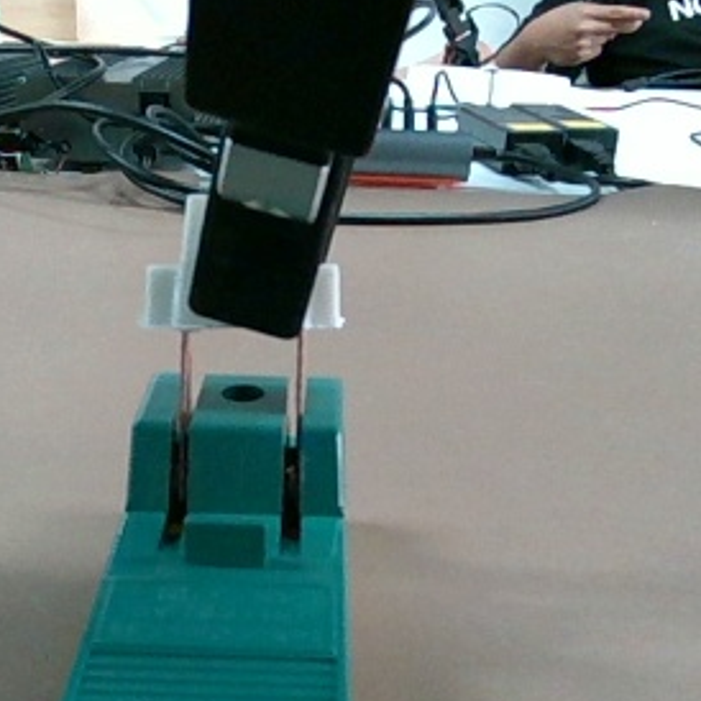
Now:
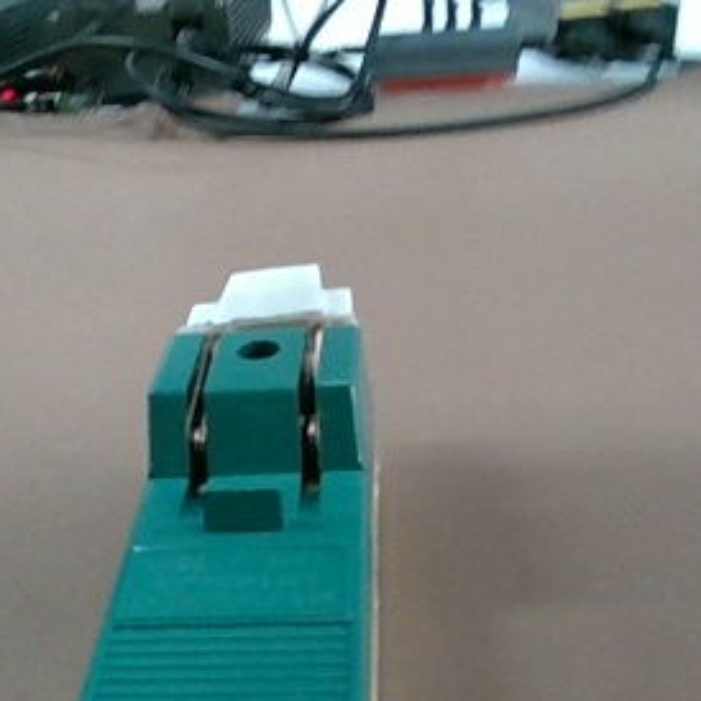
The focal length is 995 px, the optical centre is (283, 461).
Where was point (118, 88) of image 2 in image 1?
[81, 153]
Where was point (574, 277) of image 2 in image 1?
[527, 365]
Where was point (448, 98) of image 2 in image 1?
[403, 194]
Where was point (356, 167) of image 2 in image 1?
hidden
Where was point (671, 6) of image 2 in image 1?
[612, 131]
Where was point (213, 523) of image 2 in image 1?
[195, 556]
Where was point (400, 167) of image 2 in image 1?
[358, 251]
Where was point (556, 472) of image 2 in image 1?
[516, 542]
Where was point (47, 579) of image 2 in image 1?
[2, 612]
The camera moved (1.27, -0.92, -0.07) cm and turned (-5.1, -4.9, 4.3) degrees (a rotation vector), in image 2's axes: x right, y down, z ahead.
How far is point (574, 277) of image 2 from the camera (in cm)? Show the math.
Match in image 1: (527, 365)
Lens distortion: small
Corrected for the turn = (527, 365) rotated by (5.1, 4.9, -4.3) degrees = (612, 249)
Shift in x = 612 - 574 = 38 px
Pixels from centre = 612 - 283 = 329 px
Depth = (focal length * move right - pixels from centre * move ahead) / shift = (995 * 1.27 - 329 * (-0.07)) / 38 = (1263.65 - (-23.03)) / 38 = 1286.68 / 38 = 33.9 cm
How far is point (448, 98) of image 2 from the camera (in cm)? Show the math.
Match in image 1: (403, 194)
Lens distortion: small
Corrected for the turn = (403, 194) rotated by (5.1, 4.9, -4.3) degrees = (470, 80)
Shift in x = 470 - 448 = 22 px
Pixels from centre = 470 - 283 = 187 px
Depth = (focal length * move right - pixels from centre * move ahead) / shift = (995 * 1.27 - 187 * (-0.07)) / 22 = (1263.65 - (-13.09)) / 22 = 1276.74 / 22 = 58.0 cm
